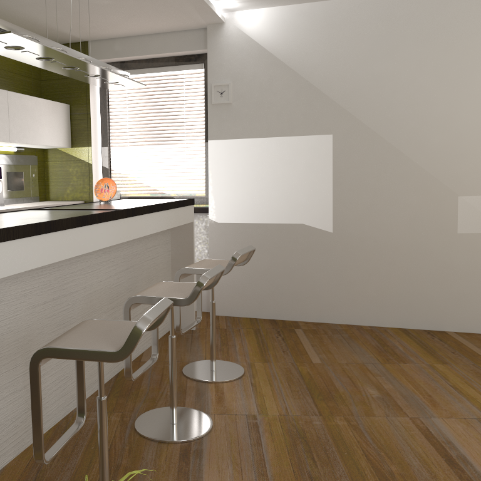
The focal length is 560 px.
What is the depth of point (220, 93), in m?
4.99
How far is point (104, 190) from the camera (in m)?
4.18
